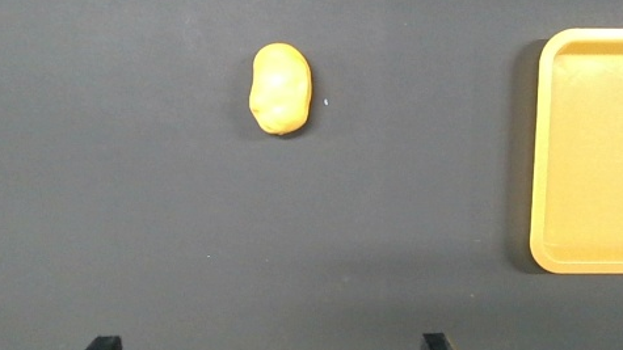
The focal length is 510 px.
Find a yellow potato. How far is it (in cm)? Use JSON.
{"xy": [280, 97], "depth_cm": 51.3}
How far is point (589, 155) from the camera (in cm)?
55.9
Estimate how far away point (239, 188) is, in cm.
57.1
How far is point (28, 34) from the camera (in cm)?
55.3
